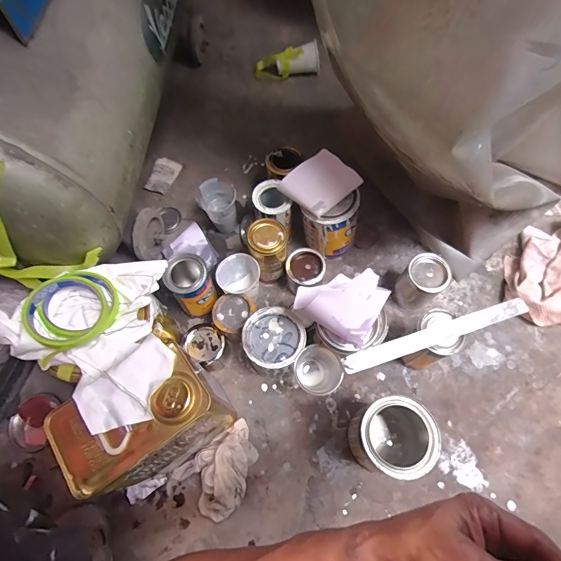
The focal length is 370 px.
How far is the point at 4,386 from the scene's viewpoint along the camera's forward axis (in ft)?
2.115

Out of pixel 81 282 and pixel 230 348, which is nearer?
pixel 81 282

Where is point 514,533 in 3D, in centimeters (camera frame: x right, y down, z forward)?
(16.0, 17.3, 25.1)

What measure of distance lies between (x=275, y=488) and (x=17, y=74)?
0.675 metres

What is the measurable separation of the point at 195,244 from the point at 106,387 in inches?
16.35

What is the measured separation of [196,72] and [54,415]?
972mm

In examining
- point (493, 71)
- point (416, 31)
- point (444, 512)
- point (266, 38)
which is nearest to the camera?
point (444, 512)

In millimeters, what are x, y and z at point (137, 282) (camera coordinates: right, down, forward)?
(-201, 2, 516)

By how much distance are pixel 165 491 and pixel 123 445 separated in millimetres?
266

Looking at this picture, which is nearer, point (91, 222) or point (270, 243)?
point (91, 222)

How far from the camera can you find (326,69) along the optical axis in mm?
984

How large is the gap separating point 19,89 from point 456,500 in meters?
0.593

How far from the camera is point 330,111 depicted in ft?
3.090

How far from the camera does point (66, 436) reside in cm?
41.3

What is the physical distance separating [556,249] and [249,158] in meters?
0.691

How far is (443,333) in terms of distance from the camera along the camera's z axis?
0.565m

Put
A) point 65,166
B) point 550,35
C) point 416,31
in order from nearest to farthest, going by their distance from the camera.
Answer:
point 550,35 → point 416,31 → point 65,166

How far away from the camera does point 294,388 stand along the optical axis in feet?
2.193

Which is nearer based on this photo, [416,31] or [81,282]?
[416,31]

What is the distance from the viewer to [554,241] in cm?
75.8

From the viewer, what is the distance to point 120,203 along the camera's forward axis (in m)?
0.519

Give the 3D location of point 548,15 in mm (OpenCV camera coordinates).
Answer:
(225, -222, 308)

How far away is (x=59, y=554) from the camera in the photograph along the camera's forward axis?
304 mm
